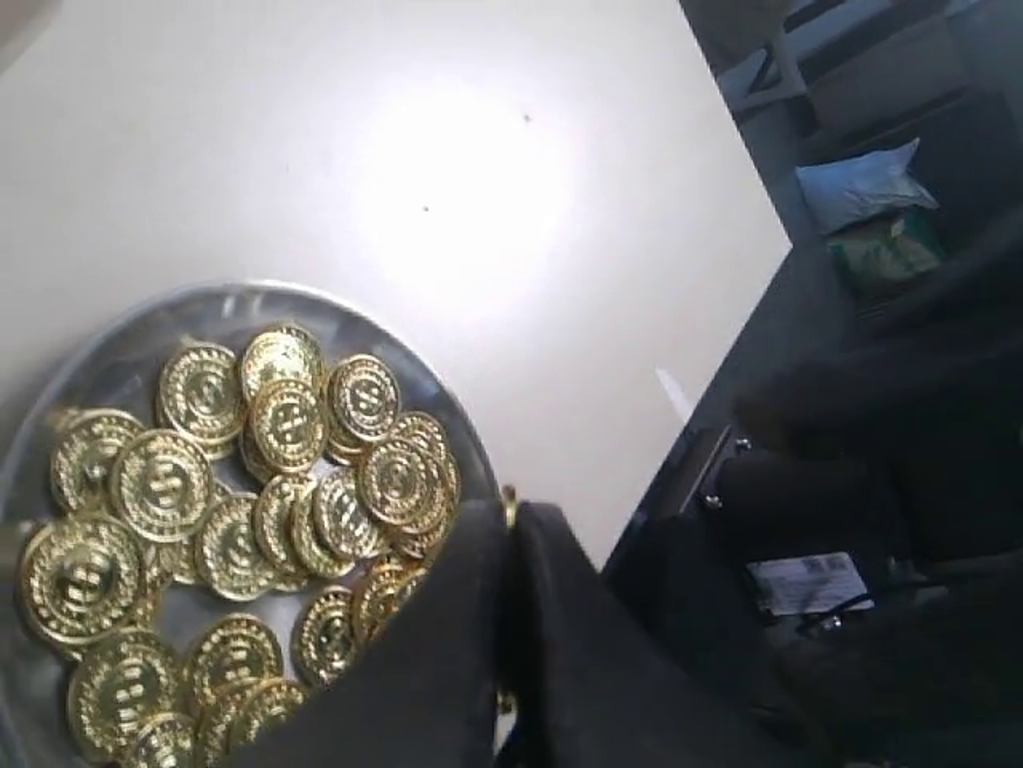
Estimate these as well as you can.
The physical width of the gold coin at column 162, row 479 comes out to 33mm.
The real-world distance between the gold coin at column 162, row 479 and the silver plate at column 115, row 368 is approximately 38mm.
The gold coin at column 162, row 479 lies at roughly 249mm from the camera.
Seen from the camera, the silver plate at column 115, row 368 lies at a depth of 249mm.
